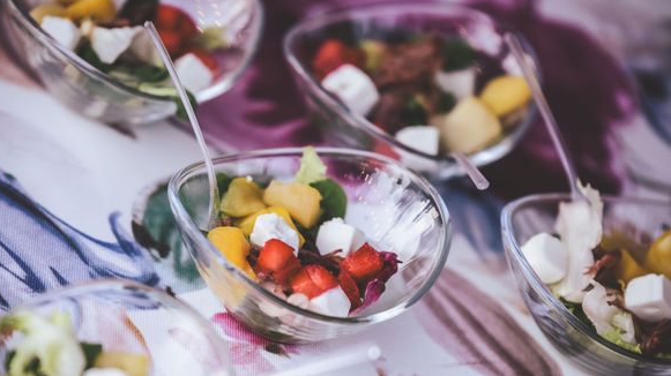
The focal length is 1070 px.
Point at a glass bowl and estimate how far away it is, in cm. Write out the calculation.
Pixel: (368, 208)
Edge pixels: (184, 240), (449, 233)
Apparent size = sqrt((449 - 184)^2 + (240 - 233)^2) = 265 px
True size: about 10.9 cm
Depth = focal length * true size / apparent size = 1070 * 10.9 / 265 = 44.0 cm
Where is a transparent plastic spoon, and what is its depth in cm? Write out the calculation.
Pixel: (193, 125)
Edge pixels: (149, 21), (214, 224)
Apparent size = sqrt((214 - 149)^2 + (224 - 21)^2) = 213 px
True size: about 8.6 cm
Depth = focal length * true size / apparent size = 1070 * 8.6 / 213 = 43.2 cm
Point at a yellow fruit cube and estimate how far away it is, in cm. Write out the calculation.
Pixel: (276, 210)
Edge pixels: (237, 220), (296, 225)
Apparent size = sqrt((296 - 237)^2 + (225 - 220)^2) = 59 px
True size: about 2.4 cm
Depth = focal length * true size / apparent size = 1070 * 2.4 / 59 = 43.5 cm
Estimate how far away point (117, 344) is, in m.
0.384
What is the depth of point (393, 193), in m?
0.461
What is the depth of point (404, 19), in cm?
55.4
